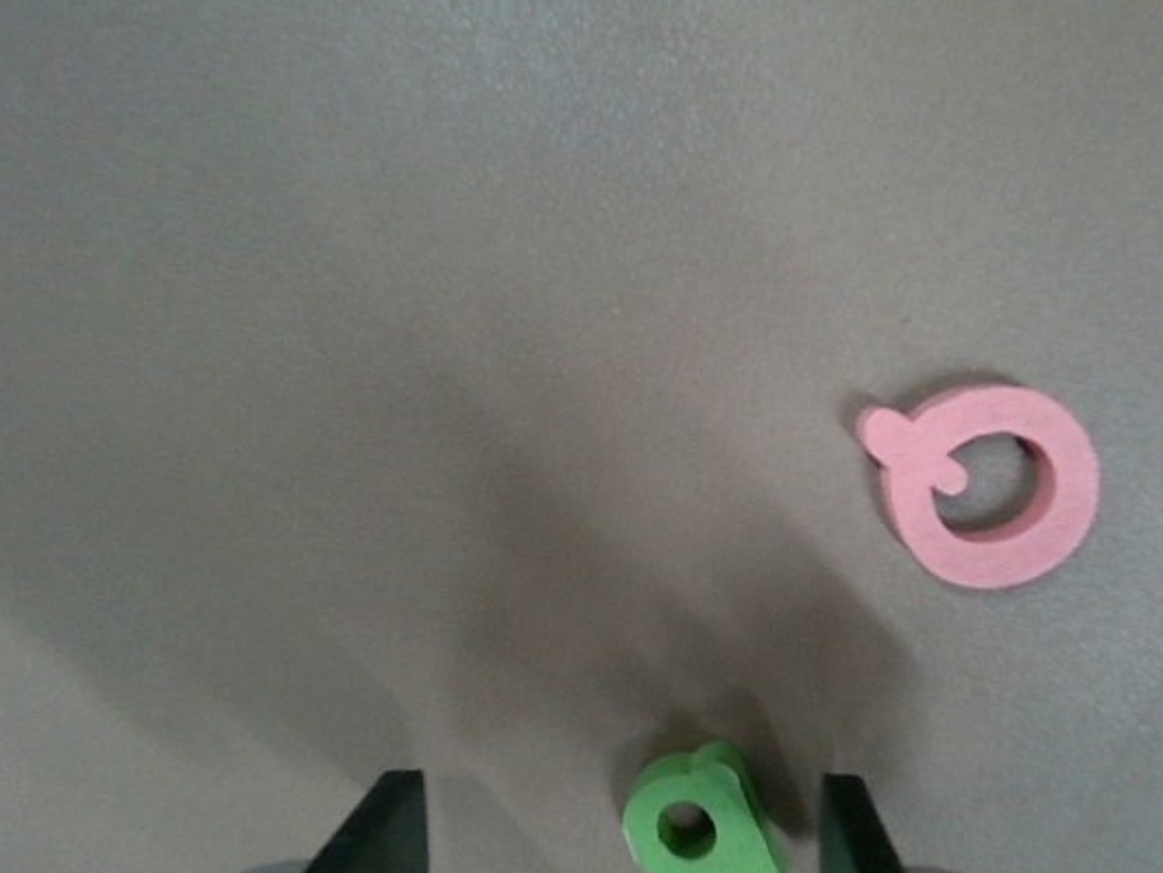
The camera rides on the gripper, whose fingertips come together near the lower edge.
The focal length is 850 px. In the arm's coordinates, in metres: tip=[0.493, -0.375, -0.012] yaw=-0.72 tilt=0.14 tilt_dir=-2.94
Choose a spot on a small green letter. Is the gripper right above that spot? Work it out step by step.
Small green letter: pixel (705, 828)
Going straight down, the gripper lands at: (621, 835)
Offset right in the picture ≈ 0.016 m
Offset up in the picture ≈ 0.005 m
Picture right, in the arm's axes = (cos(yaw), sin(yaw)) = (cos(-0.72), sin(-0.72)) = (0.752, -0.659)
Picture up, in the arm's axes = (-sin(yaw), cos(yaw)) = (0.659, 0.752)
Move = offset right × picture right + offset up × picture up = 0.016 × (0.752, -0.659) + 0.005 × (0.659, 0.752) = (0.015, -0.007) m
Target = tip + move = (0.493, -0.375) + (0.015, -0.007) = (0.508, -0.382) m
Distance to move = √(0.015² + (-0.007)²) = 0.017 m
Lined up (within 0.02 m)? 0.017 < 0.02, so yes
